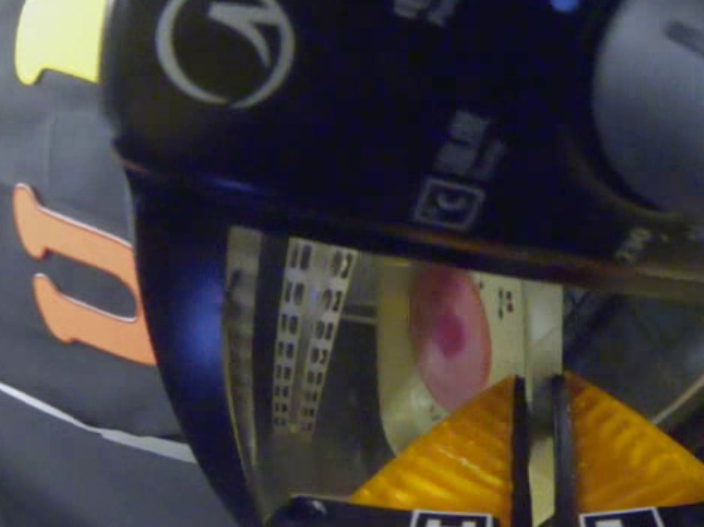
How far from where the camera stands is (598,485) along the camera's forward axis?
0.267 ft

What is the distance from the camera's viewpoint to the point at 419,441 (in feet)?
0.374

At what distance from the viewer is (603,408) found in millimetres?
113

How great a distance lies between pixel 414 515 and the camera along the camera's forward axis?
77 millimetres

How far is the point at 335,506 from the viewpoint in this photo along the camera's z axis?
8.2 cm
